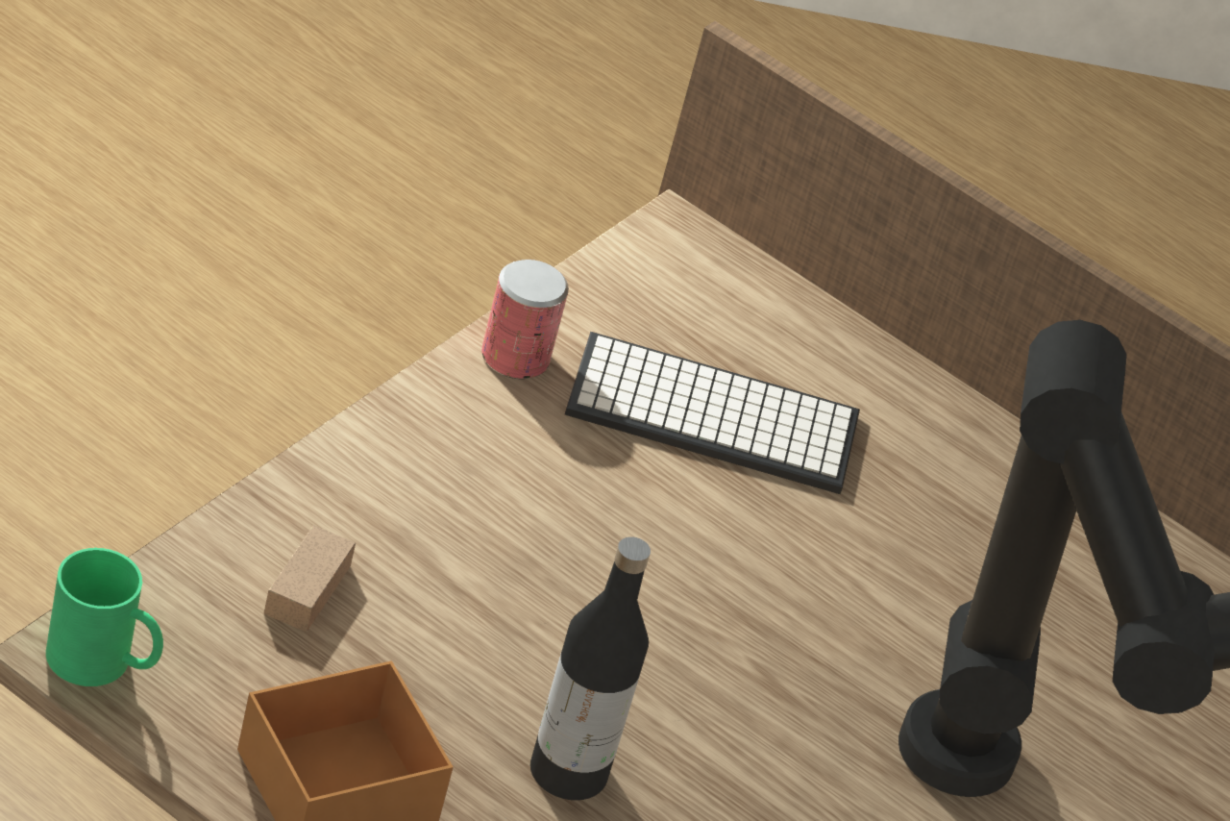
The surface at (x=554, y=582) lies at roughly 13 feet from the camera.
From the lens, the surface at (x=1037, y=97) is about 20 feet away.
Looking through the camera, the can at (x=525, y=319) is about 13 feet away.
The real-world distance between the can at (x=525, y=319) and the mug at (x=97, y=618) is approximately 2 feet.
